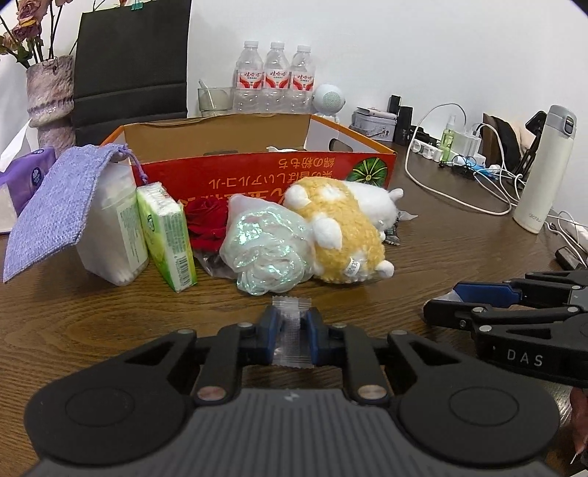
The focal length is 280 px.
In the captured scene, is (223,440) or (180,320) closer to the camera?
(223,440)

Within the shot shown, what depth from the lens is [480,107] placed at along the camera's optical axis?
763 mm

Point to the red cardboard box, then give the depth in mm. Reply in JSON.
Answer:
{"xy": [257, 173], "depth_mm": 238}

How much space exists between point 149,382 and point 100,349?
113mm

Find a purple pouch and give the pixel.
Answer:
(55, 206)

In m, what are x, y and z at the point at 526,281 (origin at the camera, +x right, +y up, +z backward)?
(0.170, -0.026, -0.144)

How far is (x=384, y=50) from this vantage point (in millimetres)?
589

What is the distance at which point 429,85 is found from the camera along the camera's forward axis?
67.8 cm

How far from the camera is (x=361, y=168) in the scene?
27.7 cm

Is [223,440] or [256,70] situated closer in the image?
[223,440]

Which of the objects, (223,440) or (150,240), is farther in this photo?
(150,240)

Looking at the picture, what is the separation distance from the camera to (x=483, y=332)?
108 mm

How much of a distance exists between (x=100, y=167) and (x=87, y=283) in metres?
0.097

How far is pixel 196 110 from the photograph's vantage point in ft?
1.846

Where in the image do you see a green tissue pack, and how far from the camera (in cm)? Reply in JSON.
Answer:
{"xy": [165, 235], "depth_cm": 15.1}

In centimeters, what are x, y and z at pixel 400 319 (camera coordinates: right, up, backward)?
(7.6, -5.2, -18.0)

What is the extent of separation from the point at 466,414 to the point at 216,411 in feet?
0.186

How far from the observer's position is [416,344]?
0.085 metres

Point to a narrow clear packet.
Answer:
(292, 330)

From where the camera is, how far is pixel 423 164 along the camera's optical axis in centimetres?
53.3

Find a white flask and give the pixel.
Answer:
(544, 173)

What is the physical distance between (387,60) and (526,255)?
0.632 meters
